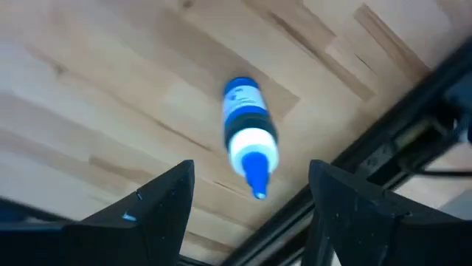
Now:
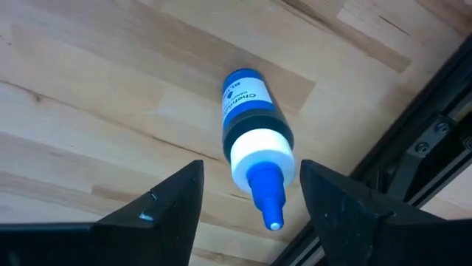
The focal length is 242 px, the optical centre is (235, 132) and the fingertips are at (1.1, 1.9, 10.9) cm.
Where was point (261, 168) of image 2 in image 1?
[254, 156]
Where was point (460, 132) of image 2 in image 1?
[401, 156]
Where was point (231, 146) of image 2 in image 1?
[230, 138]
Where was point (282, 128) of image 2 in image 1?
[272, 130]
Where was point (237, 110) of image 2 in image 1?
[239, 111]
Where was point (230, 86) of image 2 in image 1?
[233, 90]
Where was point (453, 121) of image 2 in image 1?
[397, 147]
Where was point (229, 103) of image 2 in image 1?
[232, 105]
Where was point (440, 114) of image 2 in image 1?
[389, 139]
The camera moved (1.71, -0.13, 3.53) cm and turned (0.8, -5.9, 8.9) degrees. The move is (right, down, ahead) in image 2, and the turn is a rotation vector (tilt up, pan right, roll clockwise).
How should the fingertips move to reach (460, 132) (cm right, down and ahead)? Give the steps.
Same point in image 1: (401, 156)
Lens distortion: small
Without the rotation = (401, 156) rotated by (-0.8, 5.9, -8.9) degrees = (443, 131)
Shift in x = 443 − 460 = -17 px
Pixels from centre = 443 − 235 = 208 px
Depth = (focal length × move right − pixels from centre × move ahead) / shift = (242 × 1.71 − 208 × 3.53) / (-17) = (413.82 − 734.24) / (-17) = -320.42 / (-17) = 18.8 cm
Right of the camera ≈ 17.8 cm
Down from the camera ≈ 0.0 cm
Offset = (right, down, depth) − fingertips = (17.8, 0.0, 18.8) − (1.1, 1.9, 10.9) = (16.7, -1.9, 7.9) cm
Would the fingertips close on that exact spot? no
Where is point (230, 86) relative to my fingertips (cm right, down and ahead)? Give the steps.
Same point in image 1: (233, 90)
Lens distortion: small
Without the rotation = (233, 90) rotated by (-0.8, 5.9, -8.9) degrees = (252, 92)
Shift in x = 252 − 230 = 22 px
Pixels from centre = 252 − 235 = 17 px
Depth = (focal length × move right − pixels from centre × move ahead) / shift = (242 × 1.71 − 17 × 3.53) / 22 = (413.82 − 60.01) / 22 = 353.81 / 22 = 16.1 cm
Right of the camera = (x − centre x) × depth / focal length = (230 − 235) × 16.1 / 242 = -0.3 cm
Down from the camera = (y − centre y) × depth / focal length = (86 − 132) × 16.1 / 242 = -3.1 cm
Offset = (right, down, depth) − fingertips = (-0.3, -3.1, 16.1) − (1.1, 1.9, 10.9) = (-1.4, -5.0, 5.2) cm
Would the fingertips close on that exact spot? no
